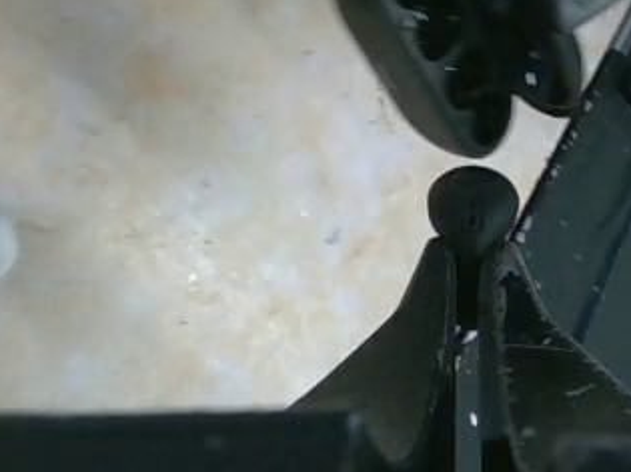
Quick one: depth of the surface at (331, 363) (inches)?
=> roughly 14.3in
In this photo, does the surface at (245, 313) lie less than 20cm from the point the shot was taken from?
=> no
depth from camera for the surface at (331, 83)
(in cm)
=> roughly 38.1cm
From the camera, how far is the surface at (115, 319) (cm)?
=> roughly 32.0cm
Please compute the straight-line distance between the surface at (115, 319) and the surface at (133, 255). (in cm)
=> roughly 2.3cm
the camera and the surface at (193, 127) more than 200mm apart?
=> yes
